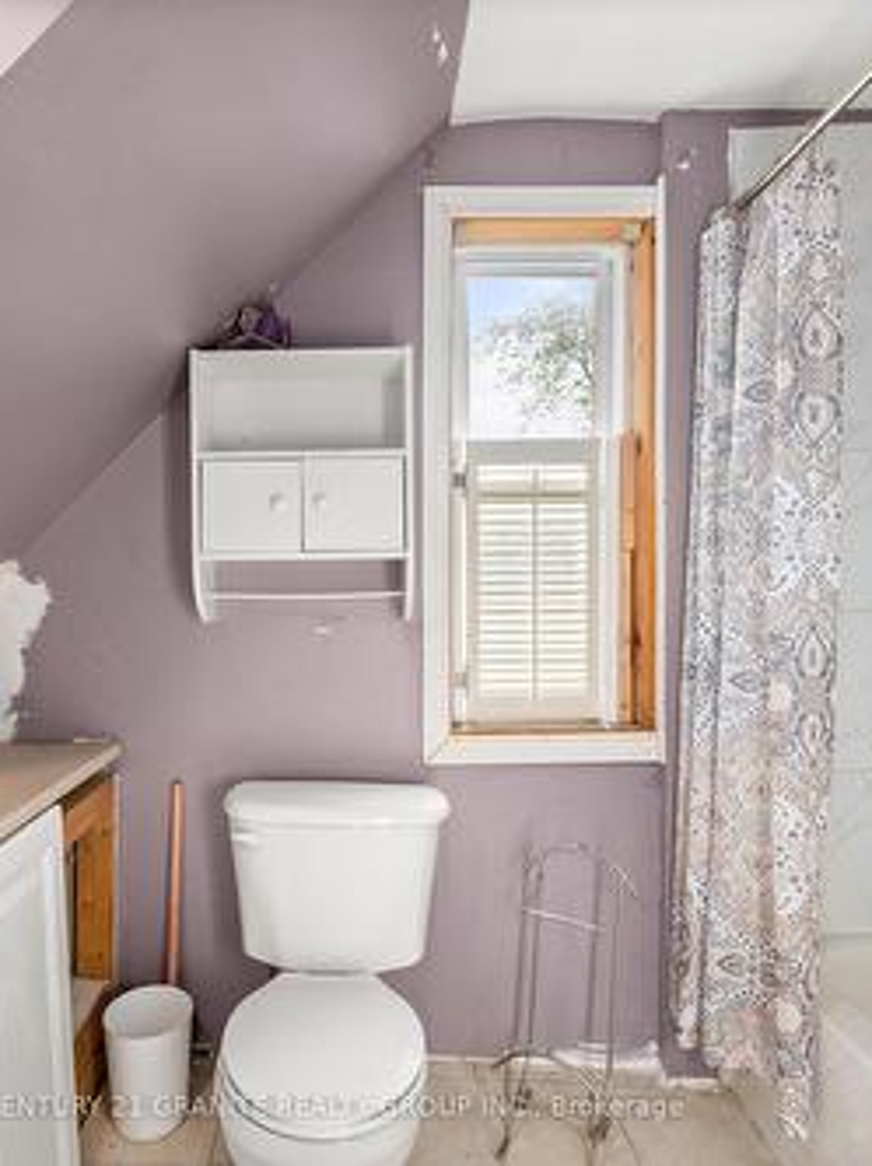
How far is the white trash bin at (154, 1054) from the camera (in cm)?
162.6
